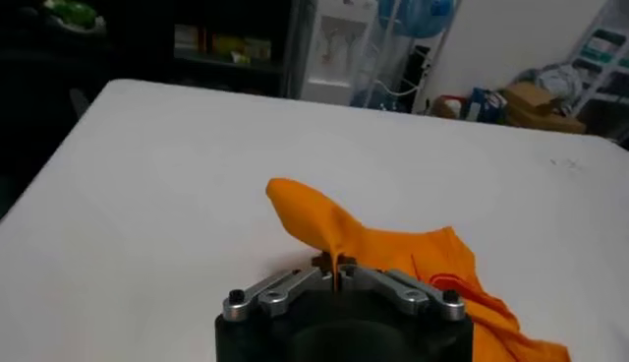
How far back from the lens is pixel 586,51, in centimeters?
around 229.7 centimeters
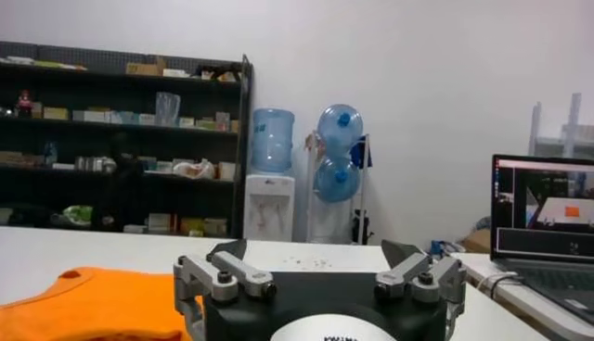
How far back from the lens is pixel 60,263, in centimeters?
around 57.8 centimeters
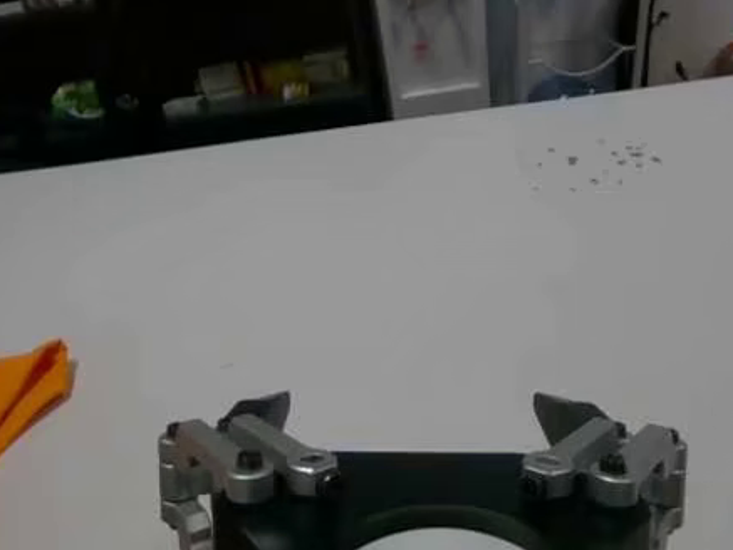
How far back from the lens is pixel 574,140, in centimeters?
around 51.6 centimeters
